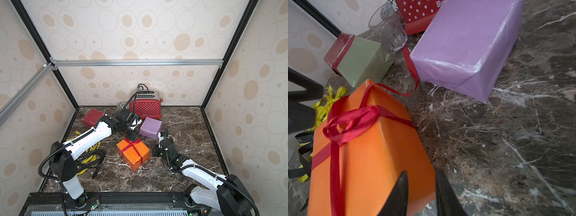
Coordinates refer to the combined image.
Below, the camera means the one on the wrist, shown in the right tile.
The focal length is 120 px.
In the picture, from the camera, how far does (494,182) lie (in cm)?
17.1

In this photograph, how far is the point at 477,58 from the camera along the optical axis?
0.157 meters

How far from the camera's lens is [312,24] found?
1.760ft

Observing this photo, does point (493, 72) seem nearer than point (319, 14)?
Yes

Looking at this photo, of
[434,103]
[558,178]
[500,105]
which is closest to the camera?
[558,178]

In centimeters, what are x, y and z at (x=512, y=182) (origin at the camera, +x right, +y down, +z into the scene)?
(10.1, 8.9, 16.4)

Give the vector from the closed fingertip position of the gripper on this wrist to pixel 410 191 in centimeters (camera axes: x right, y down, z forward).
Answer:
(-1.3, 2.7, 2.3)

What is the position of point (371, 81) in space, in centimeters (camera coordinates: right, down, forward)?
(-10.1, -4.1, 19.2)

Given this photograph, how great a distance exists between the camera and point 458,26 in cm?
19.3

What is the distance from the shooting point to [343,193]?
124 millimetres

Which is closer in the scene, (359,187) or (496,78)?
(359,187)

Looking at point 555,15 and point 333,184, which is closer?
point 333,184

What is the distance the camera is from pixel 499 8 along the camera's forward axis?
173mm

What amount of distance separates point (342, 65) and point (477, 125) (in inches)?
17.20

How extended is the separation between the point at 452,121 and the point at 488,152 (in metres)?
0.071

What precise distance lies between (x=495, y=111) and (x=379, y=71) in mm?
304

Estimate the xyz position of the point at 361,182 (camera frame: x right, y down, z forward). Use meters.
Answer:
(-0.074, 0.072, 0.120)

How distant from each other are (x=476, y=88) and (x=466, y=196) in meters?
0.144

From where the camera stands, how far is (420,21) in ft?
1.031

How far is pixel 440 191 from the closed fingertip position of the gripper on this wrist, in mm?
27

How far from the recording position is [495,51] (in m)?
0.161

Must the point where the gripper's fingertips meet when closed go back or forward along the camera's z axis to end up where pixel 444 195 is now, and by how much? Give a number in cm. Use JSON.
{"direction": "back", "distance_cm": 2.6}

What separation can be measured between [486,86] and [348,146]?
0.206 m

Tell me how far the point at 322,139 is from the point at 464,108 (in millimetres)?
242

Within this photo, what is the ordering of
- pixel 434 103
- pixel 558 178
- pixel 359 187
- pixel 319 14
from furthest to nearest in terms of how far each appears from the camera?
pixel 319 14 → pixel 434 103 → pixel 558 178 → pixel 359 187

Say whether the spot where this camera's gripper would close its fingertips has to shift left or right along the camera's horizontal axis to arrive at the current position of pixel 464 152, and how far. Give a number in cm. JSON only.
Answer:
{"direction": "right", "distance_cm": 5.9}

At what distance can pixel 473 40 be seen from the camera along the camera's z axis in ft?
0.558
